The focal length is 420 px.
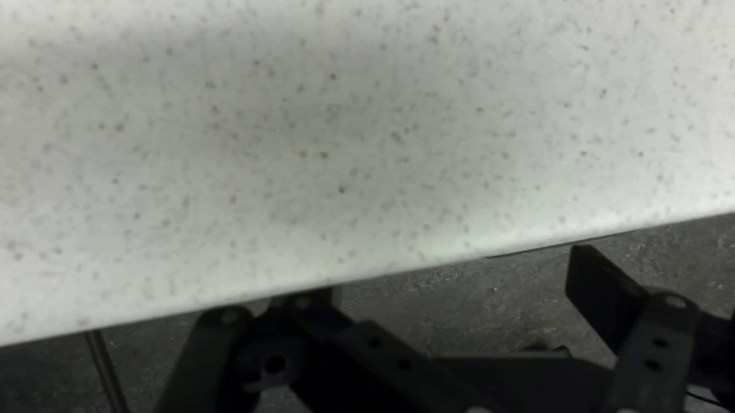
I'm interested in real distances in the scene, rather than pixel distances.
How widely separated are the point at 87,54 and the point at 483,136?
9.9 centimetres

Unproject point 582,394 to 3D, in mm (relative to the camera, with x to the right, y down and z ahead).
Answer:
(43, 38, 85)

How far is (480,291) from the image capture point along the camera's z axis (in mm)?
960

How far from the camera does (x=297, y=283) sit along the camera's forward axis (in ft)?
0.34

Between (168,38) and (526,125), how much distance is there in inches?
3.62

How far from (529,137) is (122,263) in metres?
0.11

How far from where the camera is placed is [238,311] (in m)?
0.11

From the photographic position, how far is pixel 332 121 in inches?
4.14

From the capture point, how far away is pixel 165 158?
102 mm

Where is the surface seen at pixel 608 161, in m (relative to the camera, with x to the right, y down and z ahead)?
(0.063, -0.012, 0.112)

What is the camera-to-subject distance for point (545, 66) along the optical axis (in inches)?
4.35

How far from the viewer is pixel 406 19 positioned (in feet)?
0.35

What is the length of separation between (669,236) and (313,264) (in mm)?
1244

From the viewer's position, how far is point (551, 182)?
4.35 inches

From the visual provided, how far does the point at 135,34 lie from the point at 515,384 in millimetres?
118

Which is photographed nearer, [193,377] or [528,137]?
[193,377]

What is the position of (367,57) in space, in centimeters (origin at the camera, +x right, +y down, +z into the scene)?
(0.0, -3.8, 10.6)

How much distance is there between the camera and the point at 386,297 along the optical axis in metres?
0.93

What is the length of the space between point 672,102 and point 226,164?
11.8 cm

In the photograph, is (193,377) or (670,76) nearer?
(193,377)
